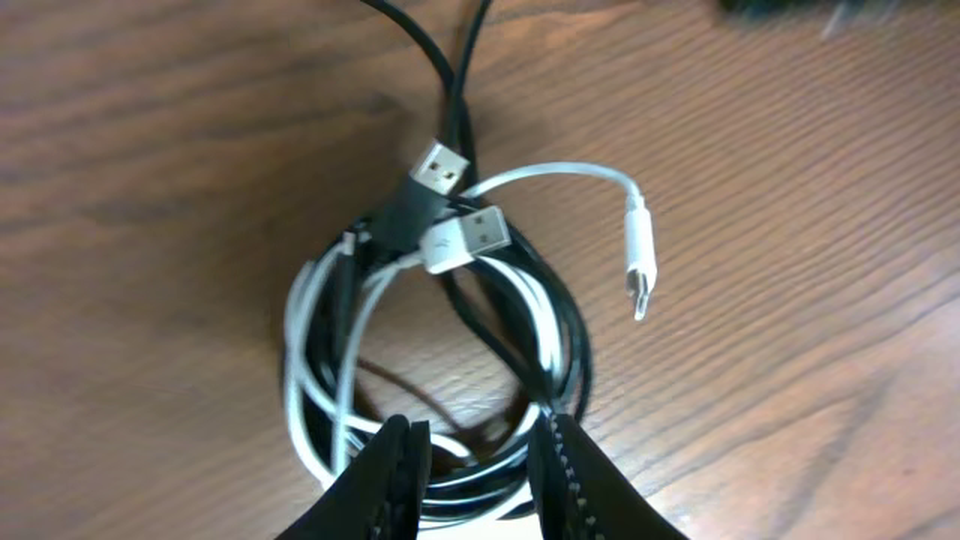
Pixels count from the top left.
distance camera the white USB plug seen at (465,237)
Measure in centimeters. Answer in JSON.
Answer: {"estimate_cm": 14.4}
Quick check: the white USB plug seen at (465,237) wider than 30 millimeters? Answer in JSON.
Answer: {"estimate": false}
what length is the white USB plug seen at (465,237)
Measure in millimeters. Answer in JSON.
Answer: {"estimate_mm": 26}
